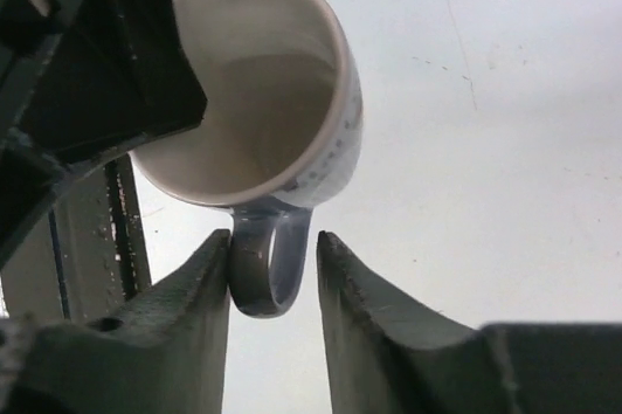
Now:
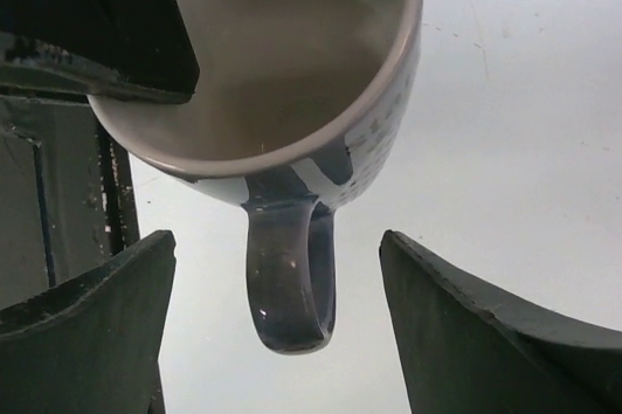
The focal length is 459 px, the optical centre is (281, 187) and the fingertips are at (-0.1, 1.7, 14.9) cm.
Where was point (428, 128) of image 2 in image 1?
[421, 157]
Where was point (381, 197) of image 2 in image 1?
[375, 220]
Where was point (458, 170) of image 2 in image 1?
[449, 195]
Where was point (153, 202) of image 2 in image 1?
[160, 232]
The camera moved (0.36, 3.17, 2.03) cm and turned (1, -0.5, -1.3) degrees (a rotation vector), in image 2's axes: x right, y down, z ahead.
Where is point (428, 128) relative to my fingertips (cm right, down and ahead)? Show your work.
Same point in image 1: (421, 157)
Lens distortion: small
Corrected for the turn = (421, 157) rotated by (-1, 0.5, 1.3) degrees = (426, 168)
Disparity in y = 168 − 128 = 40 px
Pixels from centre = 168 − 187 = -19 px
Depth = (focal length × move down − pixels from centre × move ahead) / disparity = (459 × 3.17 − (-19) × 2.03) / 40 = (1455.03 − (-38.57)) / 40 = 1493.6 / 40 = 37.3 cm
Right of the camera = (x − centre x) × depth / focal length = (428 − 281) × 37.3 / 459 = 11.9 cm
Down from the camera = (y − centre y) × depth / focal length = (128 − 187) × 37.3 / 459 = -4.8 cm
Offset = (right, down, depth) − fingertips = (11.9, -4.8, 37.3) − (-0.1, 1.7, 14.9) = (12.0, -6.5, 22.4) cm
If I closed now, would that point be between the fingertips? no
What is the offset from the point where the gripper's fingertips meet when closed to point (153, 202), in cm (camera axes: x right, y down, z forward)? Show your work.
Same point in image 1: (160, 232)
Lens distortion: small
Corrected for the turn = (160, 232) rotated by (-1, 0.5, 1.3) degrees = (163, 237)
Disparity in y = 237 − 202 = 35 px
Pixels from centre = 237 − 187 = 50 px
Depth = (focal length × move down − pixels from centre × move ahead) / disparity = (459 × 3.17 − 50 × 2.03) / 35 = (1455.03 − 101.5) / 35 = 1353.53 / 35 = 38.7 cm
Right of the camera = (x − centre x) × depth / focal length = (153 − 281) × 38.7 / 459 = -10.8 cm
Down from the camera = (y − centre y) × depth / focal length = (202 − 187) × 38.7 / 459 = 1.3 cm
Offset = (right, down, depth) − fingertips = (-10.8, 1.3, 38.7) − (-0.1, 1.7, 14.9) = (-10.7, -0.4, 23.8) cm
If I closed now, would that point be between the fingertips? no
